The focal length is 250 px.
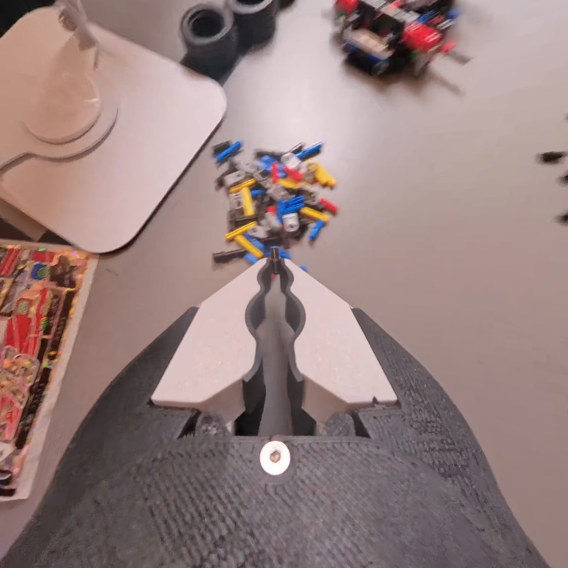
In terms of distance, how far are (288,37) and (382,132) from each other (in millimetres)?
122

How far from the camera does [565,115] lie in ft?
0.652

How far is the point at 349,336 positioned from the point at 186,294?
13.1 cm

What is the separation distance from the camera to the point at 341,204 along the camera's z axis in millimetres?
190

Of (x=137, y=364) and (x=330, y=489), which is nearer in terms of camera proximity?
(x=330, y=489)

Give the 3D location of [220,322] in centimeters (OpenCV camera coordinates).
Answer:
(-2.2, 1.4, 8.8)

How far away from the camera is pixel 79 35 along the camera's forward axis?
0.212 m

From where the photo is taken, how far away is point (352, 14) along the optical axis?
0.626 feet

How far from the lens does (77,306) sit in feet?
0.581

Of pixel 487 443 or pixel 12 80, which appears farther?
pixel 12 80

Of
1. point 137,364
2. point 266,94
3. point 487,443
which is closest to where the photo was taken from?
point 137,364

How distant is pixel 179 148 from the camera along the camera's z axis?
198 mm

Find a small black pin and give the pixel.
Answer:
(274,256)

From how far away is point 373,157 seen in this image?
7.74 inches

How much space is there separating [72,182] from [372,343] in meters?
0.244

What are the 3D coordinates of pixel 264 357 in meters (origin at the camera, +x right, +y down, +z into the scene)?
(-0.013, 0.050, 0.168)

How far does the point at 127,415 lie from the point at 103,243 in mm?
167

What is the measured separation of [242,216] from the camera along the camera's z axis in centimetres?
18.8
